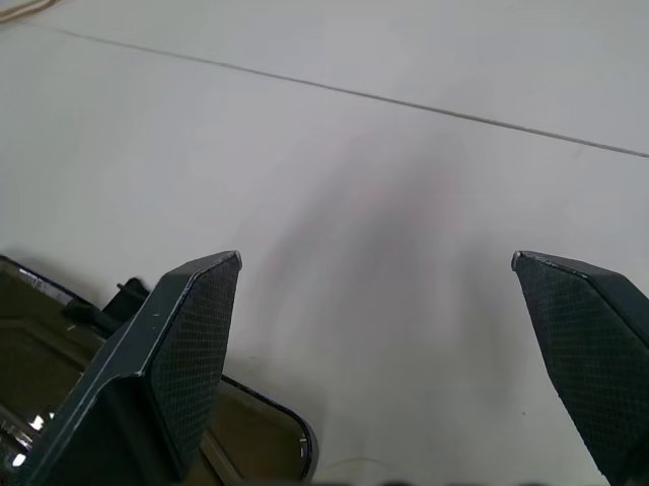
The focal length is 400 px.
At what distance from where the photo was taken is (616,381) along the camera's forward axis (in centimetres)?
6.6

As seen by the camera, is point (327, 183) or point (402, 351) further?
point (327, 183)

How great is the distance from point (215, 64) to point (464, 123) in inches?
6.59

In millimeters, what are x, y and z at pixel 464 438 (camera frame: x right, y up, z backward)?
(42, -57, -116)

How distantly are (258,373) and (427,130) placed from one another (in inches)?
5.51

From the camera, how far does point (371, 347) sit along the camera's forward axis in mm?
144

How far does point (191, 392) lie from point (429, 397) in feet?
0.278

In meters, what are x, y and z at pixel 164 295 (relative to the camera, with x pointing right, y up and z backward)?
(-0.028, -0.009, -0.071)

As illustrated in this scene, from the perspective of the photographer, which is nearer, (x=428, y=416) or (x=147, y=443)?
(x=147, y=443)

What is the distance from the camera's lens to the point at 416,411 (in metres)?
0.127

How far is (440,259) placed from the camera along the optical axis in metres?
0.159

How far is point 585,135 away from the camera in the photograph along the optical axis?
0.600 feet

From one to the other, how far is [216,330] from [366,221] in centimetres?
10.6

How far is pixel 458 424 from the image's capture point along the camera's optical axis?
119 millimetres

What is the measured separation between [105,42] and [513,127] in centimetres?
30.3

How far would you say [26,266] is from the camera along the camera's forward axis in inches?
7.76

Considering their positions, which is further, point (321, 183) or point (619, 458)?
point (321, 183)

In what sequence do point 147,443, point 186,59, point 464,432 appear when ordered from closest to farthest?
point 147,443, point 464,432, point 186,59

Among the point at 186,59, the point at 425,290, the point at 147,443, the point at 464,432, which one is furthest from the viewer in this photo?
the point at 186,59

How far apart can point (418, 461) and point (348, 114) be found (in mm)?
167

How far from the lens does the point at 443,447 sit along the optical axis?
118 mm

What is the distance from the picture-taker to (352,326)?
0.494ft

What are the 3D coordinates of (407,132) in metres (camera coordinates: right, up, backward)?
(0.044, 0.056, -0.203)
